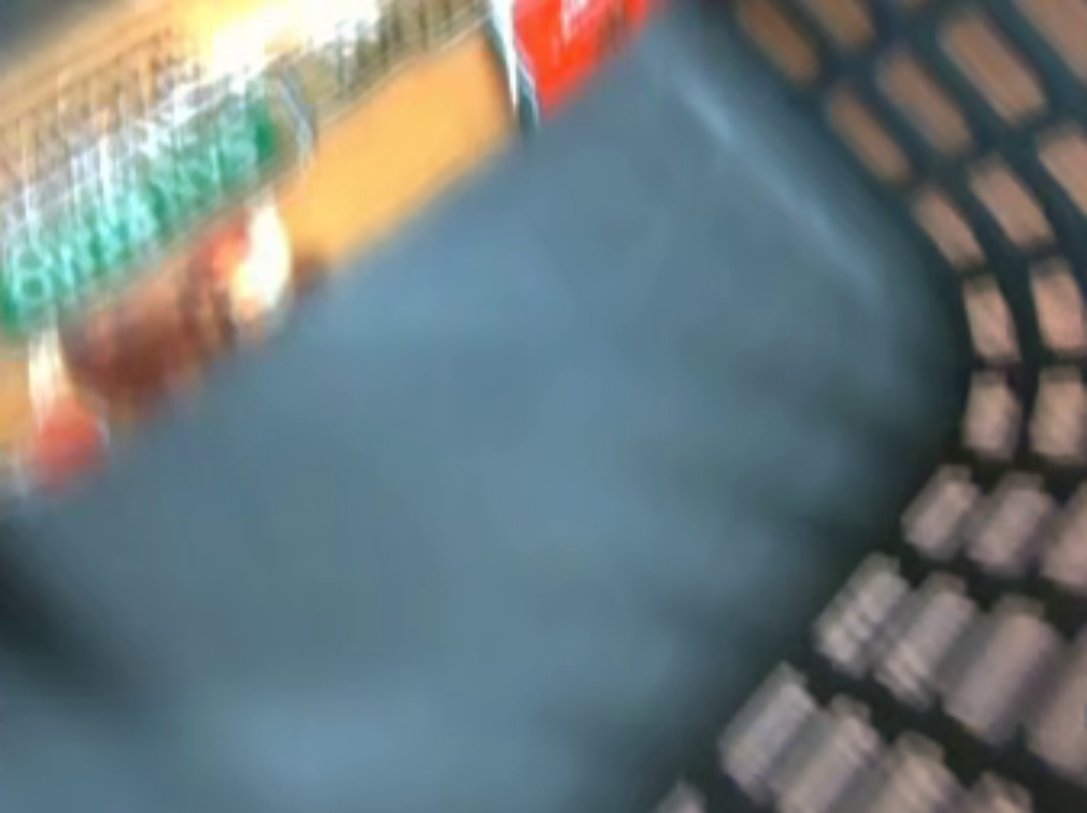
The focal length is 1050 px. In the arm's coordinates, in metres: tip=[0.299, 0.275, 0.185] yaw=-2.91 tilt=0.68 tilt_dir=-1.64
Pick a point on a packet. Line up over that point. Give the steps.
Packet: at (140, 211)
Where the gripper would land: (360, 537)
Offset right in the picture ≈ -0.051 m
Offset up in the picture ≈ 0.067 m
Picture right, in the arm's axes = (cos(yaw), sin(yaw)) = (cos(-2.91), sin(-2.91)) = (-0.973, -0.230)
Picture up, in the arm's axes = (-sin(yaw), cos(yaw)) = (0.230, -0.973)
Move = offset right × picture right + offset up × picture up = -0.051 × (-0.973, -0.230) + 0.067 × (0.230, -0.973) = (0.065, -0.053) m
Goal = tip + move = (0.299, 0.275) + (0.065, -0.053) = (0.364, 0.222) m
Length of the move = √(0.065² + (-0.053)²) = 0.084 m
Lined up before the move (within 0.02 m)? 0.084 ≥ 0.02, so no
